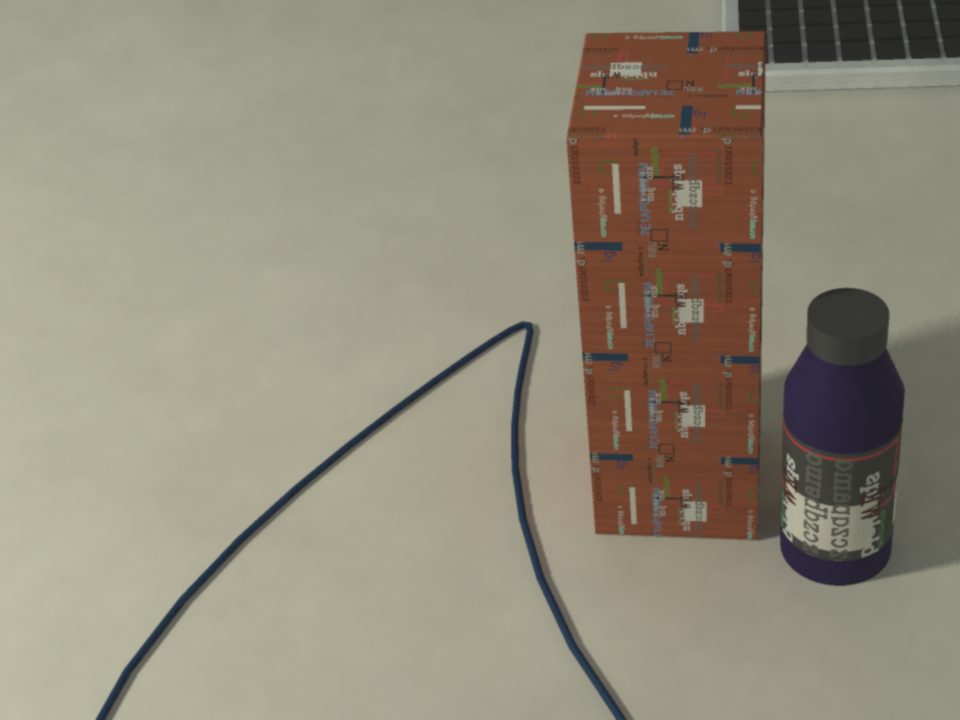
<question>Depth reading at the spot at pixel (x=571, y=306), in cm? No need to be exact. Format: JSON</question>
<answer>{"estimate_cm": 87}</answer>
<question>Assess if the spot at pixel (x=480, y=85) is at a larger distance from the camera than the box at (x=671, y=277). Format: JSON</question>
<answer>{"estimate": true}</answer>
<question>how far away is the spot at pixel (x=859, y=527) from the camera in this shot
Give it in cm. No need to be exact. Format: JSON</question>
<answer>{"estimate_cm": 69}</answer>
